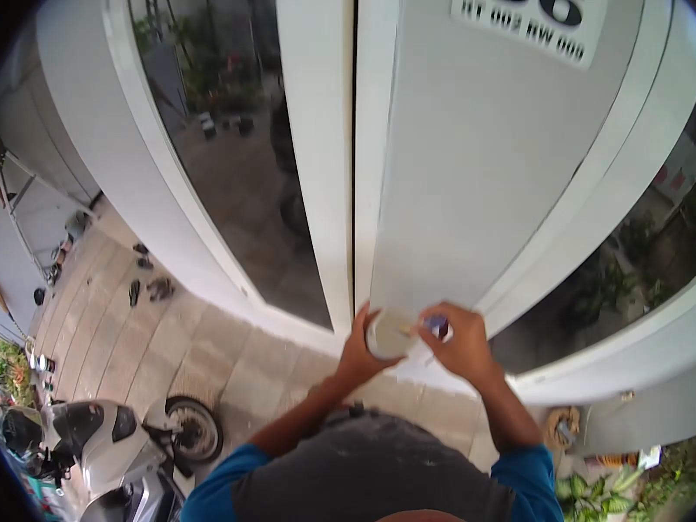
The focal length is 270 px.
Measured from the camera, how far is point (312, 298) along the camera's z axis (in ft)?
5.820

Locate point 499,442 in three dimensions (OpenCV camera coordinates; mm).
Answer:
(264, 326, 338)

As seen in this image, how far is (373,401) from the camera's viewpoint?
55.99 inches

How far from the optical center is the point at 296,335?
162.8 centimetres

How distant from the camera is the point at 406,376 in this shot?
59.44 inches

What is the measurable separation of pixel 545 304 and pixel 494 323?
122.6 cm

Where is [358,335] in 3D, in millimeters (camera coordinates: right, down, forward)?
(17, 129, 451)

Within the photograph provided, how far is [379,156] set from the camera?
33.9 centimetres

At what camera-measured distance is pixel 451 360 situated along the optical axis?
1.055 feet

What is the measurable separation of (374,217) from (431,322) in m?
0.199

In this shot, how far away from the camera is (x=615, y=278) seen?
3.637ft

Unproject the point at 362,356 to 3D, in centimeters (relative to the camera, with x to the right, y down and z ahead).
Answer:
(2.4, 16.6, 44.5)

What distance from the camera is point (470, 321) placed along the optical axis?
1.013 feet

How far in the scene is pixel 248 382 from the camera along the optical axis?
4.893 ft
